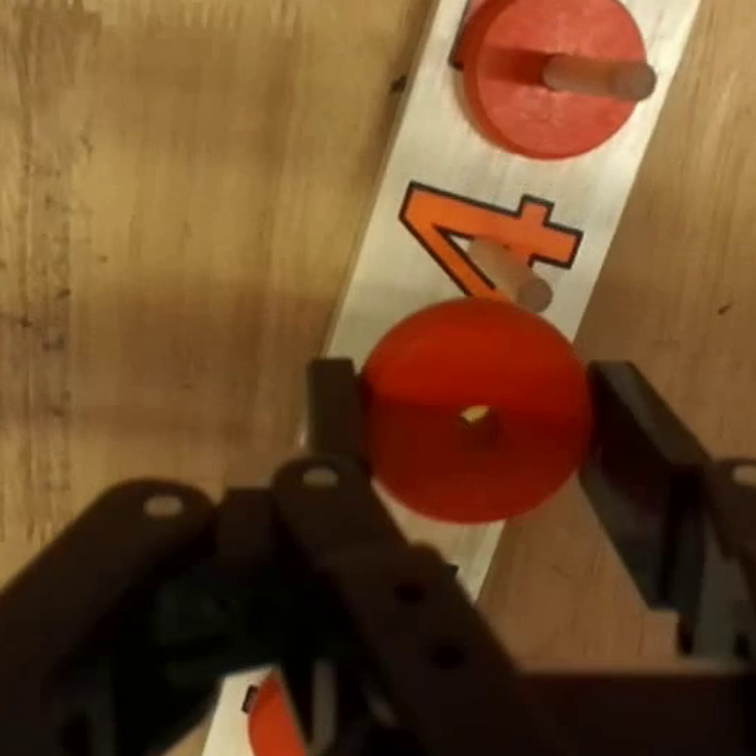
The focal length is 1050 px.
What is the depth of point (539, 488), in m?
0.166
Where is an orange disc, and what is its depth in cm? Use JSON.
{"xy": [474, 374], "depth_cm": 16.5}
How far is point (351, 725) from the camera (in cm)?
9.3
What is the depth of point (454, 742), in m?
0.076
